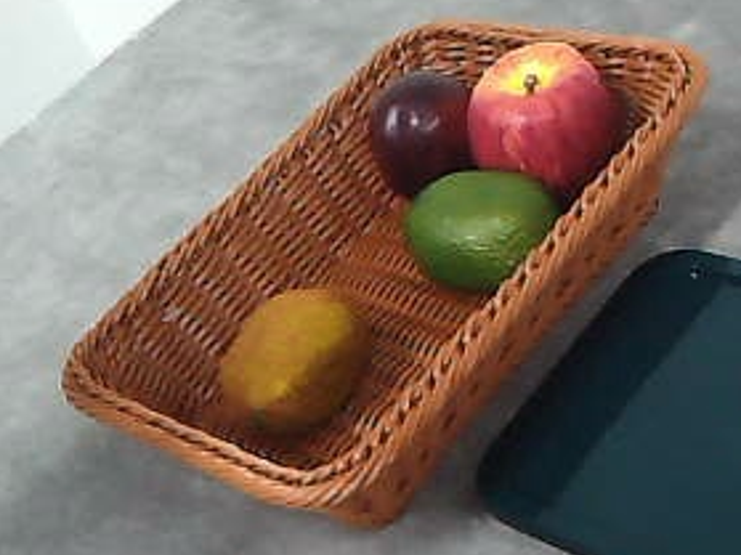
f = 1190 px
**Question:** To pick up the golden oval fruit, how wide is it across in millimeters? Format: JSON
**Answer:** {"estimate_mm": 56}

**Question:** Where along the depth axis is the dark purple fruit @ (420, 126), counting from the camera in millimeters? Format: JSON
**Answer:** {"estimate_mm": 573}

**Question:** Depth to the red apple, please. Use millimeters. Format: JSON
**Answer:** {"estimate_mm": 534}

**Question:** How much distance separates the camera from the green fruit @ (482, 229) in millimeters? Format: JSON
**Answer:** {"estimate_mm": 520}

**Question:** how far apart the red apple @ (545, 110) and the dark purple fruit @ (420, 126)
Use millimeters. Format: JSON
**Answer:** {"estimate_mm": 68}

